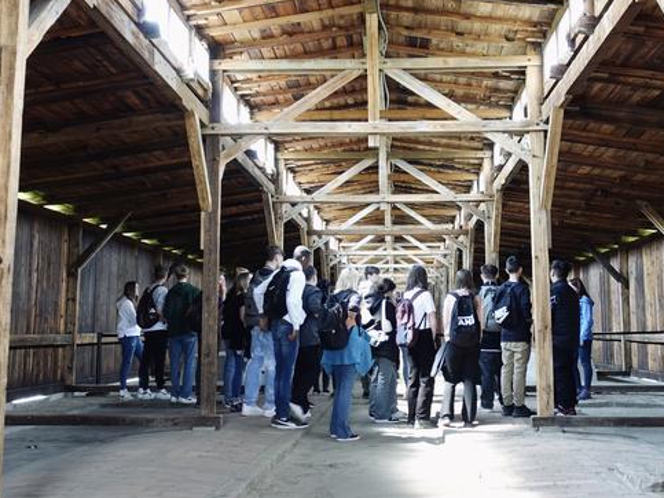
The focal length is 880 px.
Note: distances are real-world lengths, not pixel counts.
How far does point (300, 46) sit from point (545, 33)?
3.82 meters

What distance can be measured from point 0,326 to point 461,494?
3.29m

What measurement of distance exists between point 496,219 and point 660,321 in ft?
14.6

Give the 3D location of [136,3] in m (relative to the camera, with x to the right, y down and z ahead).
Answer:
(-2.00, -2.52, 8.99)

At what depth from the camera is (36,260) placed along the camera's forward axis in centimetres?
1420

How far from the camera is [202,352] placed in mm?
10158

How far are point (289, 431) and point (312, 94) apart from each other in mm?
4994

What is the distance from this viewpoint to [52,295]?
14.9 m

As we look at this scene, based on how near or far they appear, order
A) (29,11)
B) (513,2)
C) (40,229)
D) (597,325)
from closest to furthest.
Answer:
(29,11)
(513,2)
(40,229)
(597,325)

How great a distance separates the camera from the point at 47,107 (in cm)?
1024

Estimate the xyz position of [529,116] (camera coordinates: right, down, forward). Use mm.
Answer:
(2686, -1801, 11814)

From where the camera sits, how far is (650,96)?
10089 mm

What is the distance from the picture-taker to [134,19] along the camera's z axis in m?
8.31

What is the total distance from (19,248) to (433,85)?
7.12 metres

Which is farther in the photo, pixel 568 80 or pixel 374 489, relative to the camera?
pixel 568 80

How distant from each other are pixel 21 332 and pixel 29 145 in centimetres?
405

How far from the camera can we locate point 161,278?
1353cm

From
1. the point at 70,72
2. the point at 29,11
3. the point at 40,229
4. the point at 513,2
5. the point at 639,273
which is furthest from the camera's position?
the point at 639,273

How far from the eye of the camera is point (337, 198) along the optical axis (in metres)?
16.7

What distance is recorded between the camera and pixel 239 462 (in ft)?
23.5

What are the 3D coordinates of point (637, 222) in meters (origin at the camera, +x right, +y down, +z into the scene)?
(5.90, -0.52, 16.89)

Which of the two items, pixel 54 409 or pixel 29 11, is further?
pixel 54 409

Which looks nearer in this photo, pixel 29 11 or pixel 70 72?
pixel 29 11
